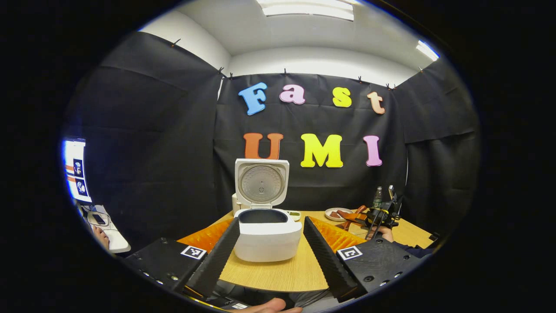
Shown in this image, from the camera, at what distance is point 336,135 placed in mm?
1054

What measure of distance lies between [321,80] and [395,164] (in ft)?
3.698

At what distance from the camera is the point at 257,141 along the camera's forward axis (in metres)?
1.074

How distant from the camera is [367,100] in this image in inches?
39.92

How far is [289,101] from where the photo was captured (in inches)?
42.64

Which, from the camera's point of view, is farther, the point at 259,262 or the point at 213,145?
the point at 213,145

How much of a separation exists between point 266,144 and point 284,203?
541 mm

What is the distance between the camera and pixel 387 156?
963mm

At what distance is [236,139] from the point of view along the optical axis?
1.064 meters

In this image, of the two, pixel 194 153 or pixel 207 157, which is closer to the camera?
pixel 194 153

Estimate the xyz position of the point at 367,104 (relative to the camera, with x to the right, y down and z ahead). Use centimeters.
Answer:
(84.2, -58.5, 101.3)

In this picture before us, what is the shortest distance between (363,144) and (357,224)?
2.917ft

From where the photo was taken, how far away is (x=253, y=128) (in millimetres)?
1080

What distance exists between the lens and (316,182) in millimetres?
1032

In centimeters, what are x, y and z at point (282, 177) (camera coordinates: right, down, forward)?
(1.7, 8.7, 58.1)

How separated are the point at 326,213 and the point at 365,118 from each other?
3.176 ft

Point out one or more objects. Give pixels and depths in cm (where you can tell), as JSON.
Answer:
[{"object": "wooden table", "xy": [282, 274]}, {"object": "plate", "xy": [329, 214], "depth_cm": 80.1}, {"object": "lit monitor", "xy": [76, 174]}, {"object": "white rice cooker", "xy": [267, 237], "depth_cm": 33.1}]

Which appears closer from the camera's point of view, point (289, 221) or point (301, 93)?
point (289, 221)
